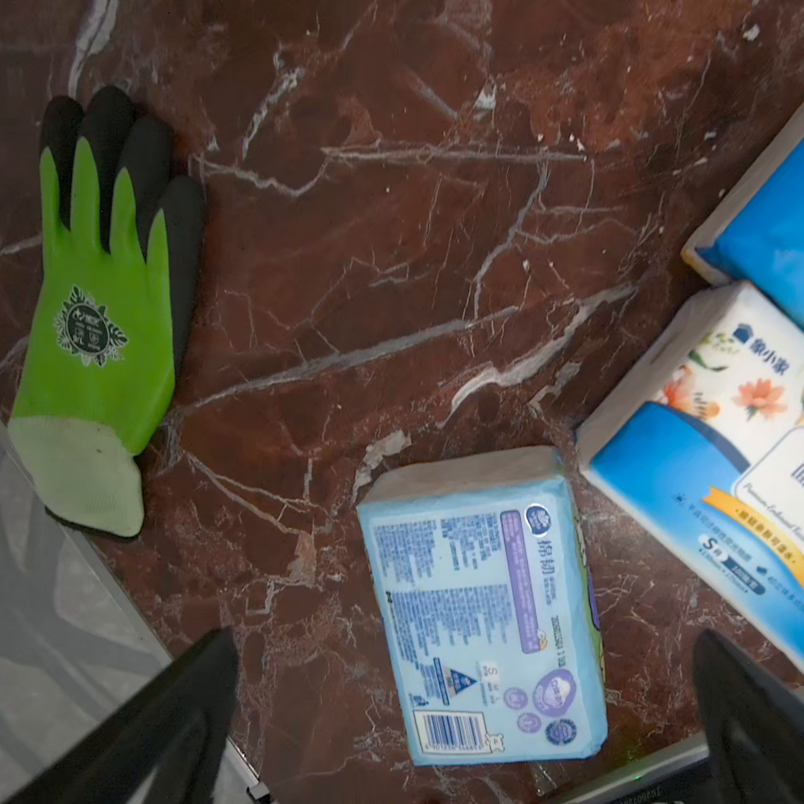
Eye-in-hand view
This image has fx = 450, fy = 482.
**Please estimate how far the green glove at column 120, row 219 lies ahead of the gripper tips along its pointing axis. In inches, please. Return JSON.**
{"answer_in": 7.9}

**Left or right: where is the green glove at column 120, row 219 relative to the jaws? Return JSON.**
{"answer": "left"}

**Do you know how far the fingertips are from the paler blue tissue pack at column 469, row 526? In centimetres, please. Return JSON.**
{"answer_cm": 10.8}

